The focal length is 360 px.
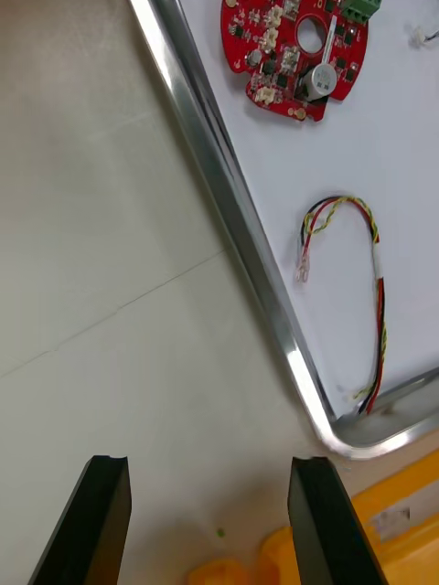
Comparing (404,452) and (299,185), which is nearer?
(299,185)

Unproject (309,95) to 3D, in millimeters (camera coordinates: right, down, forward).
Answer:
(57, -114, 207)

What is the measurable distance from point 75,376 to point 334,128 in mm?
230

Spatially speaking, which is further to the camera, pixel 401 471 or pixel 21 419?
pixel 401 471

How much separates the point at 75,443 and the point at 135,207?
165mm

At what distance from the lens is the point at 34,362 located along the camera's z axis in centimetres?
23.2

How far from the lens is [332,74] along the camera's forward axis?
0.203 meters

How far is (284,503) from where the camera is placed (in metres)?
0.278

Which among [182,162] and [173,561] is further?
[173,561]

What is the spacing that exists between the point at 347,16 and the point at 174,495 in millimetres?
331

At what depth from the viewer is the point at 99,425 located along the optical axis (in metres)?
0.245

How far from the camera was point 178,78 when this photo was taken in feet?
0.662

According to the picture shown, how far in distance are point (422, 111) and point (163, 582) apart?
389mm

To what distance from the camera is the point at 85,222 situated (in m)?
0.218

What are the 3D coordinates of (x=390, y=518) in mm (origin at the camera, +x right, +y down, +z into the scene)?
(126, 159, 250)

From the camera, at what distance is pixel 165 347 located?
239 mm

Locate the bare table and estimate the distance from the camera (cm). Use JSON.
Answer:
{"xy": [110, 273], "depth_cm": 22.6}

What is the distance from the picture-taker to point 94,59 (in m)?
0.203
